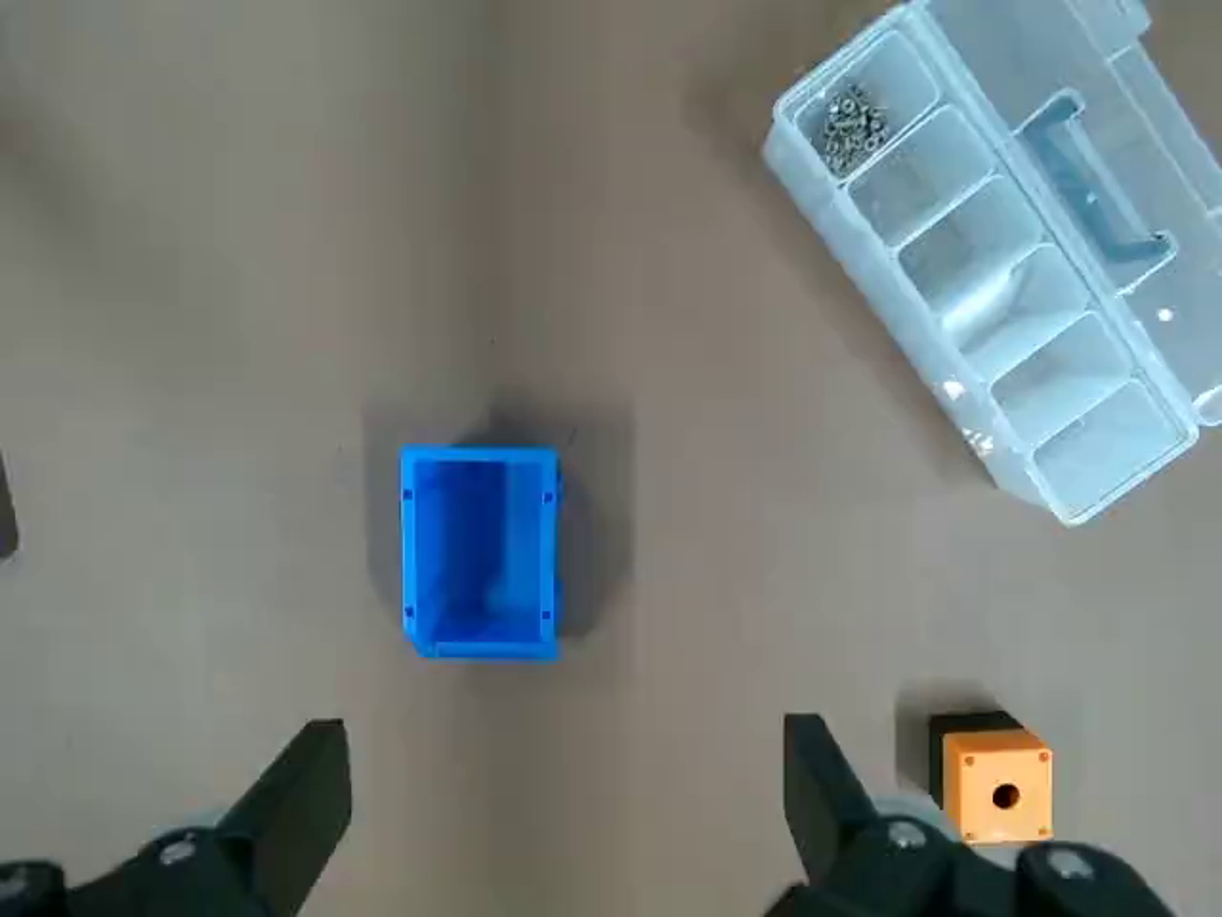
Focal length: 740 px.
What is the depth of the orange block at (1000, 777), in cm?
56.9
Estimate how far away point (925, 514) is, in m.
0.610
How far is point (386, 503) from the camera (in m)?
0.619
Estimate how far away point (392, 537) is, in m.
0.623
